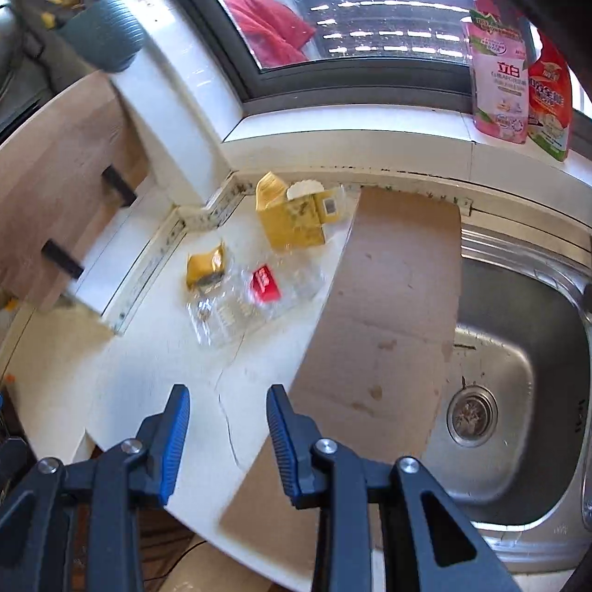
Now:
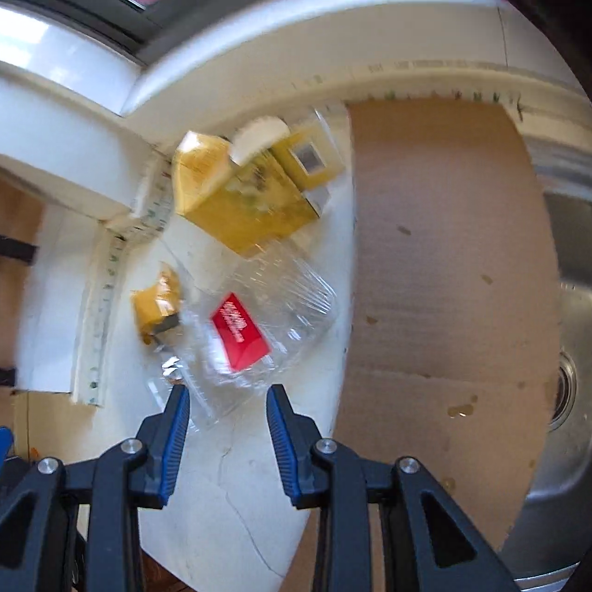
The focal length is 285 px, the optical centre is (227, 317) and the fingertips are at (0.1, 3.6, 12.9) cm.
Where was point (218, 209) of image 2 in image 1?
[275, 215]
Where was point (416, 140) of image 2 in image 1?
[393, 215]
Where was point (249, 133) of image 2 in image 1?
[300, 185]
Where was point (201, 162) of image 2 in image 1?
[270, 189]
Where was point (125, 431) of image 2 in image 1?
[140, 352]
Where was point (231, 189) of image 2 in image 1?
[287, 207]
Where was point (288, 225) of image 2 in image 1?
[306, 241]
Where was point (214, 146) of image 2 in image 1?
[279, 184]
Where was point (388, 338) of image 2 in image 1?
[348, 304]
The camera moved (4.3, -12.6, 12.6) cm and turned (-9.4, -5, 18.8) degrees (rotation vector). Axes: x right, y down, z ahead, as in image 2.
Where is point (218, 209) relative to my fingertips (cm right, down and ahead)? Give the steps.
Match in image 1: (275, 215)
Lens distortion: too large to triangulate
Estimated depth: about 18.9 cm
Right of the camera: about -0.6 cm
Down from the camera: about -7.5 cm
From the fingertips = (right, down, depth) - fingertips = (-0.6, -7.5, 18.9) - (0.1, 3.6, 12.9) = (-0.7, -11.1, 6.0) cm
Between the fingers? no
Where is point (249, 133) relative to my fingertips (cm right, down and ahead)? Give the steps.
Match in image 1: (300, 185)
Lens distortion: large, but it mostly cancels out here
Corrected for the turn = (300, 185) rotated by (9.4, 5, -18.8) degrees = (275, 96)
Shift in y = 96 - 133 = -37 px
Pixels from centre = 96 - 317 = -221 px
Depth = (focal length * move down - pixels from centre * move ahead) / shift = (285 * (-12.6) - (-221) * 12.6) / (-37) = (-3591 - (-2784.6)) / (-37) = -806.4 / (-37) = 21.8 cm
Right of the camera: about 2.0 cm
Down from the camera: about -16.6 cm
From the fingertips = (right, down, depth) - fingertips = (2.0, -16.6, 21.8) - (0.1, 3.6, 12.9) = (1.9, -20.2, 8.9) cm
Between the fingers? no
